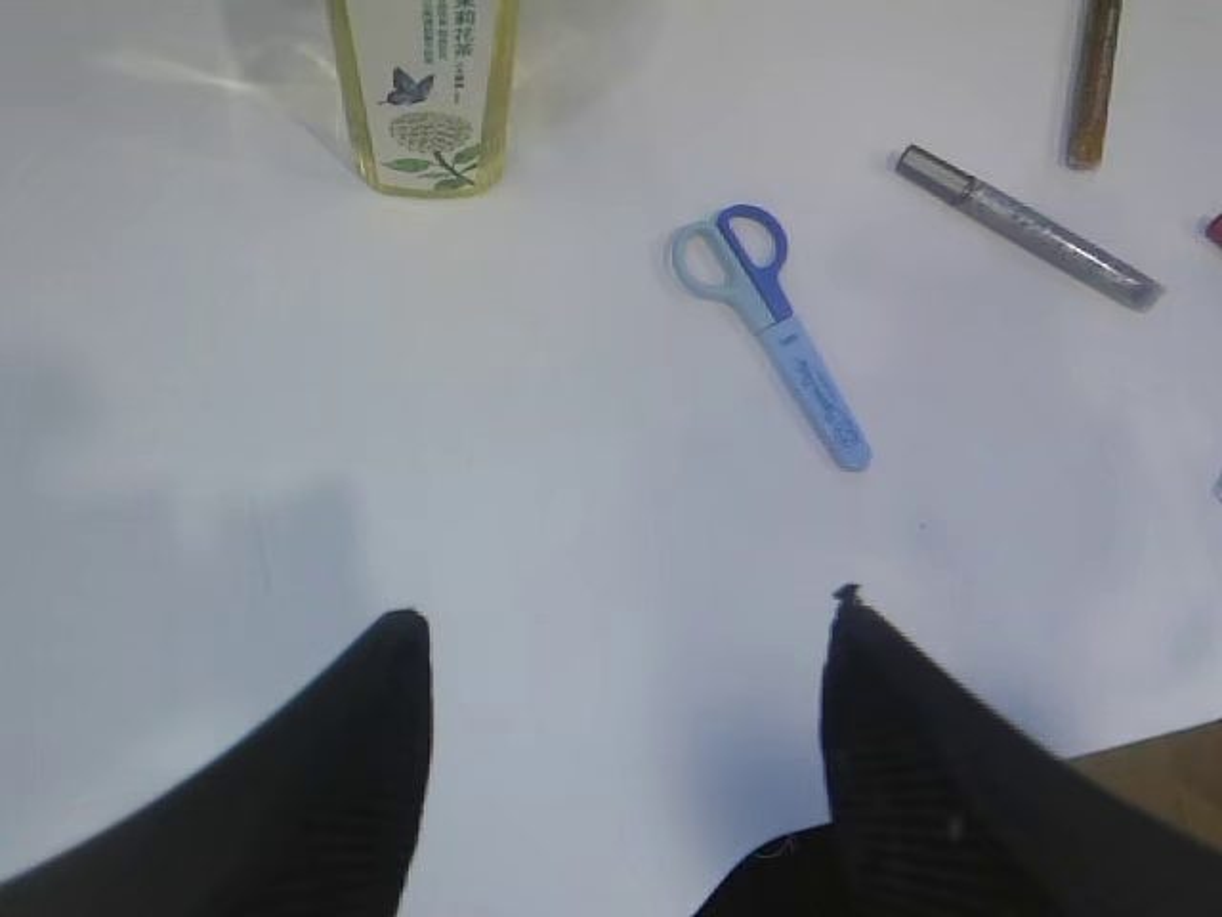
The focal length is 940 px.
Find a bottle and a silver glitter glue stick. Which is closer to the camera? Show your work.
Bottle: pixel (426, 65), depth ≈ 29.8 cm
Silver glitter glue stick: pixel (948, 182), depth ≈ 41.6 cm
Comparison: 29.8 < 41.6
Answer: bottle
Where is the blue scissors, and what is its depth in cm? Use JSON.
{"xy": [753, 291], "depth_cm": 38.9}
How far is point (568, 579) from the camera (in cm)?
35.0
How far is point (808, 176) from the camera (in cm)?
41.5
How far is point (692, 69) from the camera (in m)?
0.420
